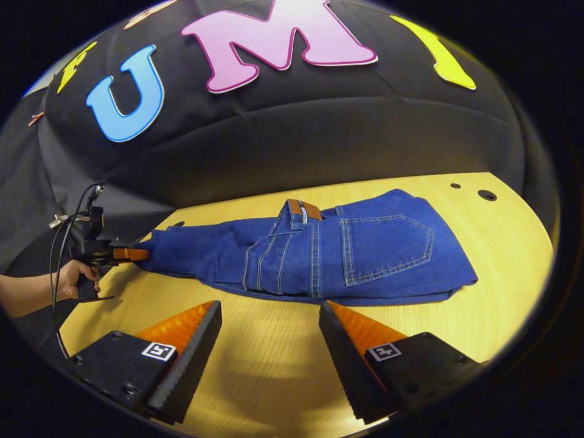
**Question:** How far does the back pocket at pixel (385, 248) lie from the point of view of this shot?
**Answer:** Along the camera's viewing axis, the back pocket at pixel (385, 248) is 21.5 cm out.

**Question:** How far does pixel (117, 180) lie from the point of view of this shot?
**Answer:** Along the camera's viewing axis, pixel (117, 180) is 45.0 cm out.

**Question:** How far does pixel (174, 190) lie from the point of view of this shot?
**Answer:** Along the camera's viewing axis, pixel (174, 190) is 48.9 cm out.

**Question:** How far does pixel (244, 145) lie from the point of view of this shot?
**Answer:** Along the camera's viewing axis, pixel (244, 145) is 38.9 cm out.

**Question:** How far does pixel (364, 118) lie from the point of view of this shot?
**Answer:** Along the camera's viewing axis, pixel (364, 118) is 32.3 cm out.

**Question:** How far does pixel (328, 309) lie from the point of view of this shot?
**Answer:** Along the camera's viewing axis, pixel (328, 309) is 12.8 cm out.

